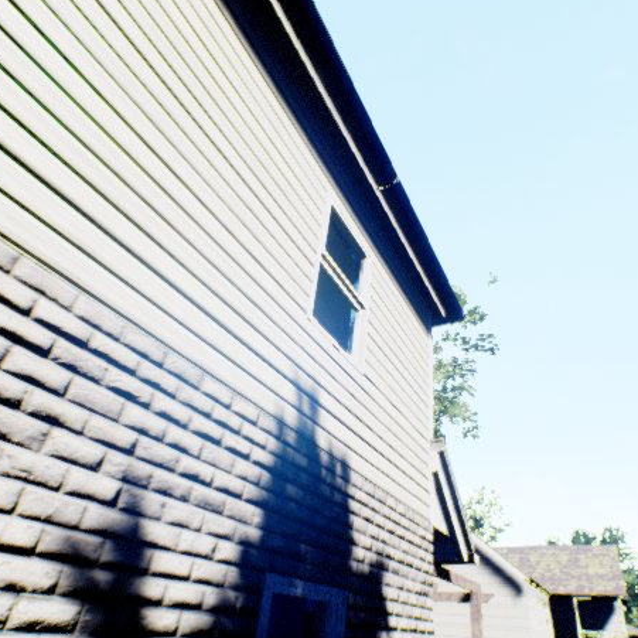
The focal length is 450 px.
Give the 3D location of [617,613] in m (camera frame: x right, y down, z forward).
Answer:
(22.74, 22.41, 30.13)

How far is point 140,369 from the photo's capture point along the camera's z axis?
2.29 meters

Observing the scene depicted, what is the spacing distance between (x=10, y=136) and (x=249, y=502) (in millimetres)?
2098

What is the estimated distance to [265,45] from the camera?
4230 mm

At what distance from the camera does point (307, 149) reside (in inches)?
177

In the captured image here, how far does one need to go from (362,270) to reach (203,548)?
3590mm

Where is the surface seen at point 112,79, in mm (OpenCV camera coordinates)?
(-1051, -1216, 2629)

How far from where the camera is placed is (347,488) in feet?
12.1

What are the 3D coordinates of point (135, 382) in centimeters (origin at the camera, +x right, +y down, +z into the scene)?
(-87, 32, 224)

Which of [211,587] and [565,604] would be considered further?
[565,604]

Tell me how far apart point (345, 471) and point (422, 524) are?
73.9 inches

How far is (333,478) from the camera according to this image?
3.53 m

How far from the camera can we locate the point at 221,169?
3256 mm

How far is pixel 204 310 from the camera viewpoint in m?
2.77

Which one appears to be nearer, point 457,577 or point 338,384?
point 338,384

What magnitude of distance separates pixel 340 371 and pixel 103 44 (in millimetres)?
2675

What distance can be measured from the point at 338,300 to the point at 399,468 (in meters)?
3.11

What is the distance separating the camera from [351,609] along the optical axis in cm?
331

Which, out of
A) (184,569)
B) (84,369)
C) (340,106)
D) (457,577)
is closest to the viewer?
(84,369)

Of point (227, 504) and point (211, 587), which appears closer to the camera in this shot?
point (211, 587)

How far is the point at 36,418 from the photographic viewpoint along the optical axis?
6.01 feet

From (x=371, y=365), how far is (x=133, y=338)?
2798 millimetres

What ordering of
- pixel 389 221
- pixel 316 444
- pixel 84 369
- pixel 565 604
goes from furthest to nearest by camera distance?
pixel 565 604, pixel 389 221, pixel 316 444, pixel 84 369
